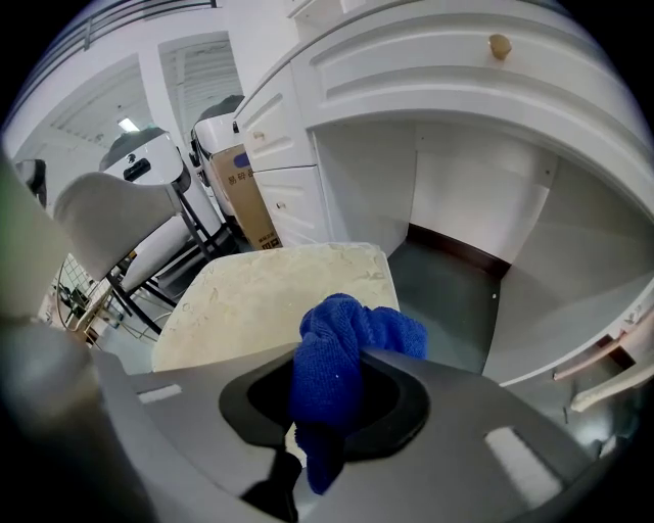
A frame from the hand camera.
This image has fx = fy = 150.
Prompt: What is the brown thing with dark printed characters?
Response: A cardboard box

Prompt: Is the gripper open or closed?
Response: Closed on a blue cloth

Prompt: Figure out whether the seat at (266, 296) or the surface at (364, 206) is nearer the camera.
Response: seat at (266, 296)

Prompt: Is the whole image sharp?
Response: No, the middle is fairly clear, but the left edge is blurred.

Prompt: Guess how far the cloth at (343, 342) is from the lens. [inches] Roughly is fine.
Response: 3

